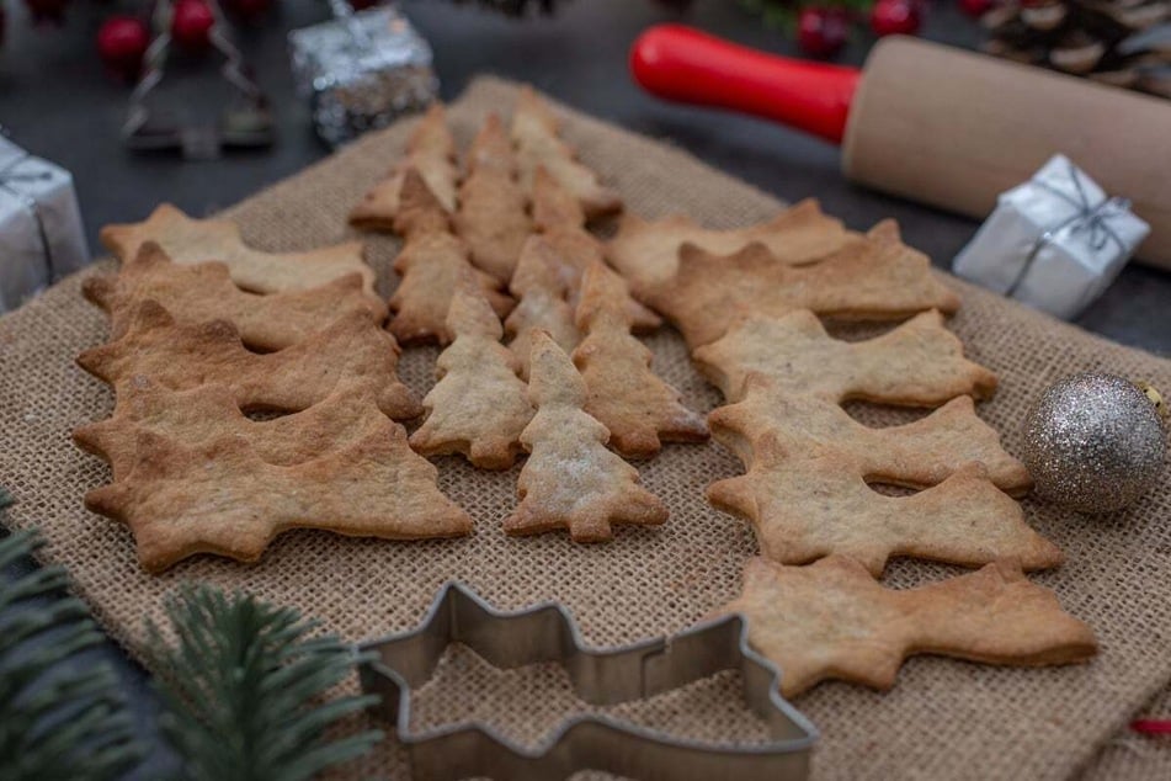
Prompt: Determine whether the white gift box near (1053, 242) is positioned farther from the camera than the golden brown cookie near (273, 495). Reply YES or NO.
Response: YES.

Prompt: Of point (168, 16) and point (1002, 626), which is a longer way from the camera?
Response: Point (168, 16) sits farther back.

Prompt: which one closer to camera, point (979, 190) or point (299, 535)?
Response: It looks like point (299, 535) is nearer.

